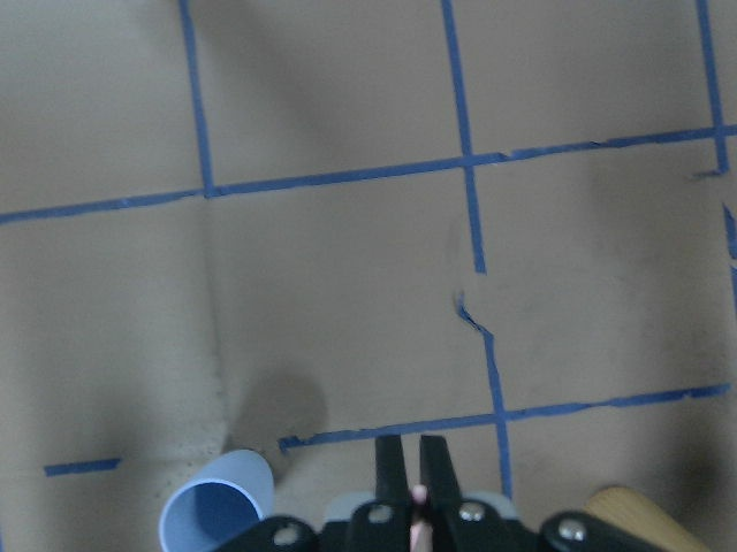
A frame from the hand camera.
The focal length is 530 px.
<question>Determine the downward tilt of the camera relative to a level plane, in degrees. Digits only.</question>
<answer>88</answer>
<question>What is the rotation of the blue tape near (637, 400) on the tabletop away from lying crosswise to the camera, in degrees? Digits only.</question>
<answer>7</answer>
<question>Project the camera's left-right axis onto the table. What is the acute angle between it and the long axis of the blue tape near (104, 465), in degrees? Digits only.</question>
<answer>7</answer>
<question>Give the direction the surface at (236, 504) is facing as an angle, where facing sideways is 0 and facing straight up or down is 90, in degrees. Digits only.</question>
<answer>18</answer>
